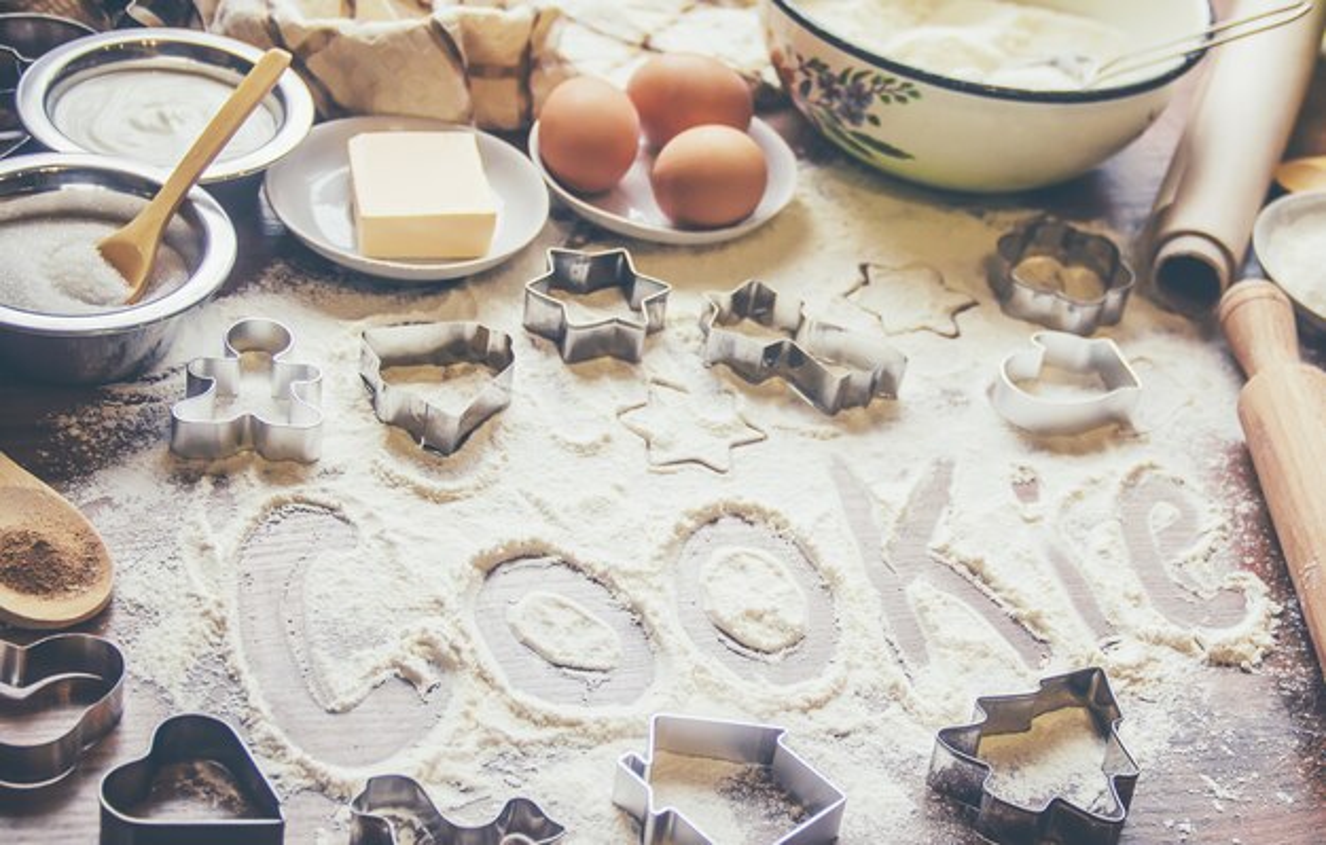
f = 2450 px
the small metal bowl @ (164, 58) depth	111 cm
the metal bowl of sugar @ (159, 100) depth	109 cm
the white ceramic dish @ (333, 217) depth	110 cm
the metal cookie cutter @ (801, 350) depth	106 cm
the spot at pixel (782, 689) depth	94 cm
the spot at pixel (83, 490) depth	96 cm
